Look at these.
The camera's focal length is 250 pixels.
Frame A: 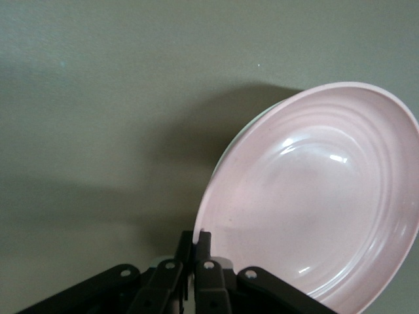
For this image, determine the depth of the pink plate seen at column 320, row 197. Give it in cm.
20.4
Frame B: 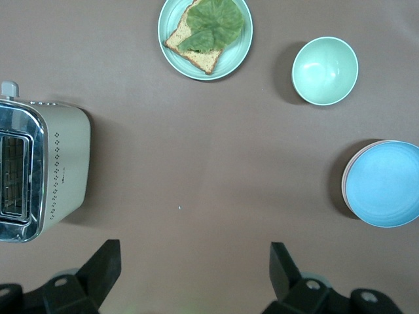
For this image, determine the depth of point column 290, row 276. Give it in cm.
11.4
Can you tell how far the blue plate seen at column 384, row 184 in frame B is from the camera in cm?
59.0
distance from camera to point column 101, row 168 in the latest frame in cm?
60.3
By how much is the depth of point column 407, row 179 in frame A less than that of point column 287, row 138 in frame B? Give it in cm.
38.4
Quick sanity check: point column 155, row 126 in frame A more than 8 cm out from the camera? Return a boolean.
True
